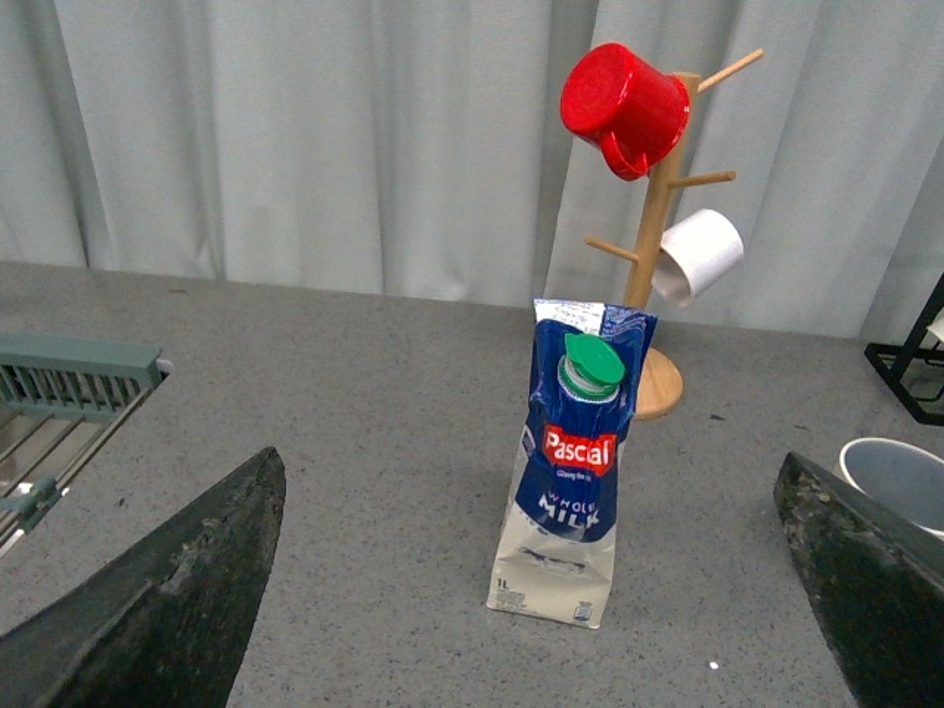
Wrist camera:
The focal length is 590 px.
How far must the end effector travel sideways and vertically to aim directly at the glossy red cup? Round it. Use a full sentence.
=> The in-plane displacement between the gripper axis and the glossy red cup amounts to 9 centimeters to the right and 2 centimeters up.
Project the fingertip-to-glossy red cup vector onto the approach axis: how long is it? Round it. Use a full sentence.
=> Along the gripper's pointing direction, the glossy red cup lies ahead of the fingertips by 35 centimeters.
